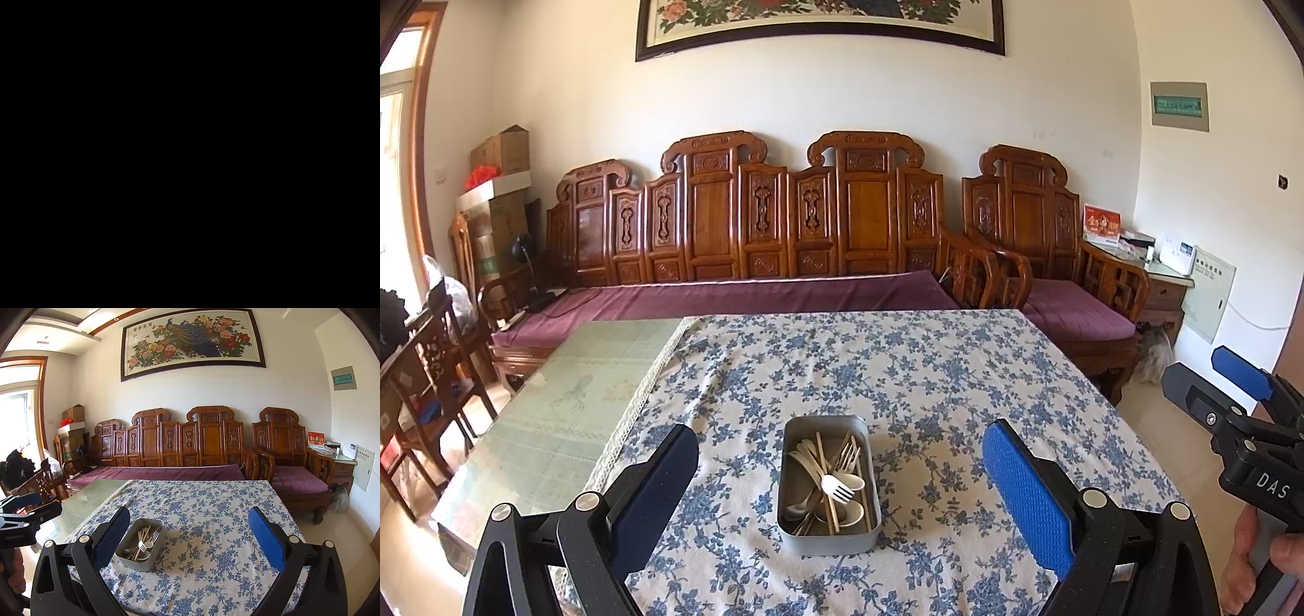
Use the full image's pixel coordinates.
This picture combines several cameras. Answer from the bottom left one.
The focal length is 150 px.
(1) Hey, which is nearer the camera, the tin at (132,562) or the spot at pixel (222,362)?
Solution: The tin at (132,562)
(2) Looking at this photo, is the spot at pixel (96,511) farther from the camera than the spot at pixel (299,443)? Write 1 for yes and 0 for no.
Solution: 0
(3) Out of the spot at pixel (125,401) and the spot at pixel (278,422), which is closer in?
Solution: The spot at pixel (278,422)
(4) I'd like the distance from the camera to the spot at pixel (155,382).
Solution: Approximately 1.52 m
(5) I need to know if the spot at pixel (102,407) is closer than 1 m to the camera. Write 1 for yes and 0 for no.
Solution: 0
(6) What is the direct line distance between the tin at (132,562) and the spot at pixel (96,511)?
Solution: Approximately 0.47 m
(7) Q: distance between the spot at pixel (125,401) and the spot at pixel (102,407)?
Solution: Approximately 0.42 m
